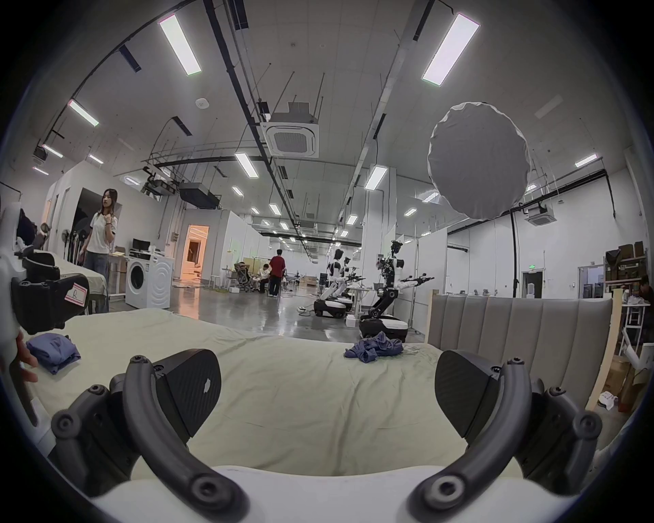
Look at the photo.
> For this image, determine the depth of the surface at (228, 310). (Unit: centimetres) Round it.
Roughly 364 cm.
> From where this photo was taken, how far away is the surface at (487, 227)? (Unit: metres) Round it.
Approximately 6.92 m.
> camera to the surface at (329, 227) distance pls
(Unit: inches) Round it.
Somewhere near 360 in.
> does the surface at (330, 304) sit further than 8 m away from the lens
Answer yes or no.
No
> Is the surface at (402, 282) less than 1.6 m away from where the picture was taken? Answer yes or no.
No
